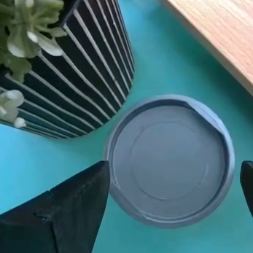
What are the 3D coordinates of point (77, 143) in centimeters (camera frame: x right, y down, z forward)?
(-4.4, 1.5, 22.1)

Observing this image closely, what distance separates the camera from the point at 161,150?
123 mm

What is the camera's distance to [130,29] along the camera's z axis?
23.5 centimetres

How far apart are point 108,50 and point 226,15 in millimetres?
98

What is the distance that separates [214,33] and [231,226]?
0.152m

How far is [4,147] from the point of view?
238mm

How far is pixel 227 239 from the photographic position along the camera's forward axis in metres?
0.177

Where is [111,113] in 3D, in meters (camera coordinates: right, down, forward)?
(-0.012, -0.011, 0.202)

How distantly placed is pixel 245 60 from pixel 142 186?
0.117 metres

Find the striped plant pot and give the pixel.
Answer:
[77,77]

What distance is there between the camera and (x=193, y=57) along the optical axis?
8.44 inches

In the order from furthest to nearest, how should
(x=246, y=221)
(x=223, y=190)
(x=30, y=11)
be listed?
(x=246, y=221), (x=223, y=190), (x=30, y=11)

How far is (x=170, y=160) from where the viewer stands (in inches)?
4.77

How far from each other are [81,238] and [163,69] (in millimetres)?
175

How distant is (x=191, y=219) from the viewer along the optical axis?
112mm

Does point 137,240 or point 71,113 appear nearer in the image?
point 71,113

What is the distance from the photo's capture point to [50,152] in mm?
227

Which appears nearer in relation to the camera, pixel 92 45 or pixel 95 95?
pixel 92 45
